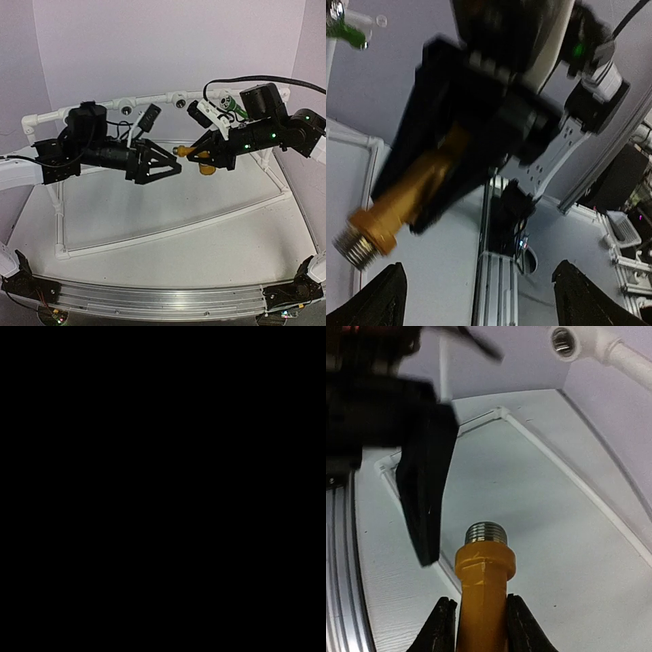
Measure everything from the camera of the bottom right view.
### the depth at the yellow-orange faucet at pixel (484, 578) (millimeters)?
about 89 millimetres

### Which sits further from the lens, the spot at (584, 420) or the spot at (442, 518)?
the spot at (584, 420)

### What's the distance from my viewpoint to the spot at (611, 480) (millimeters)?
about 593 millimetres

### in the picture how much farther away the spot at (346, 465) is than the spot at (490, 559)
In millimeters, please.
about 38 millimetres

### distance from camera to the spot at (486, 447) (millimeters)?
about 609 millimetres

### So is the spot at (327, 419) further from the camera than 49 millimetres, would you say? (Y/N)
Y

